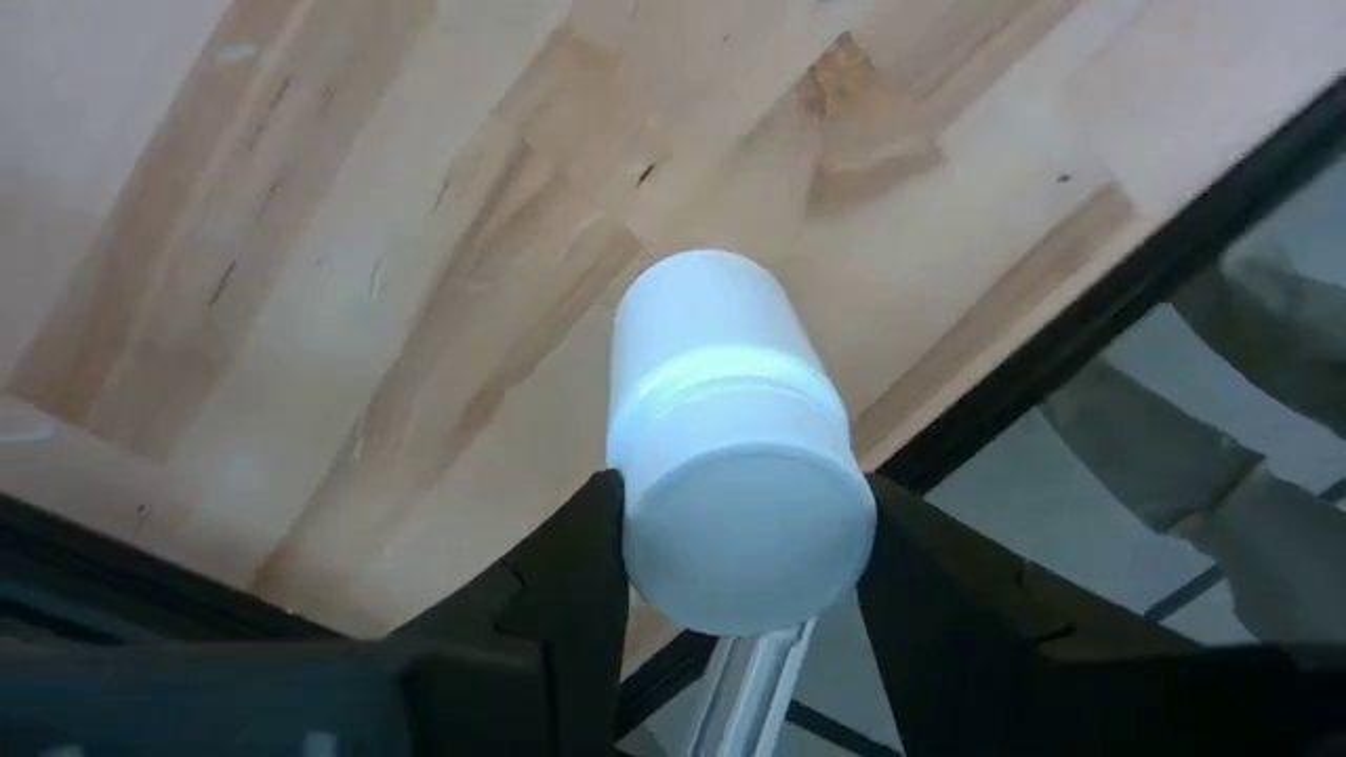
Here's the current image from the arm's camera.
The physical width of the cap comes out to 3.3 cm.
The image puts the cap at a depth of 9.7 cm.
